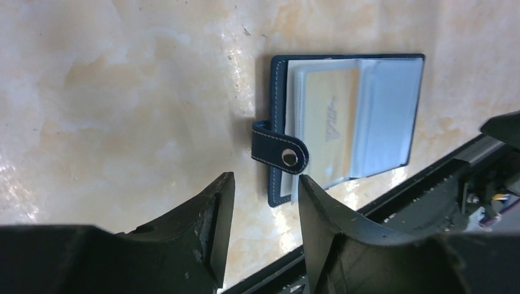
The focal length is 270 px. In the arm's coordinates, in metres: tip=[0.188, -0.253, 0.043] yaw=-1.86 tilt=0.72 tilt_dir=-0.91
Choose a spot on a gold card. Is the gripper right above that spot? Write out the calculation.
Gold card: at (331, 85)
Where the gripper would land: (241, 162)
Offset right in the picture ~ 0.059 m
Offset up in the picture ~ 0.050 m
Picture right, in the arm's axes = (cos(yaw), sin(yaw)) = (cos(-1.86), sin(-1.86)) = (-0.285, -0.958)
Picture up, in the arm's axes = (-sin(yaw), cos(yaw)) = (0.958, -0.285)
Move = offset right * picture right + offset up * picture up = 0.059 * (-0.285, -0.958) + 0.050 * (0.958, -0.285) = (0.031, -0.071) m
New position = tip + move = (0.188, -0.253) + (0.031, -0.071) = (0.219, -0.324) m
Length of the move = sqrt(0.031**2 + (-0.071)**2) = 0.077 m
Lined up (within 0.02 m)? 0.077 >= 0.02, so no
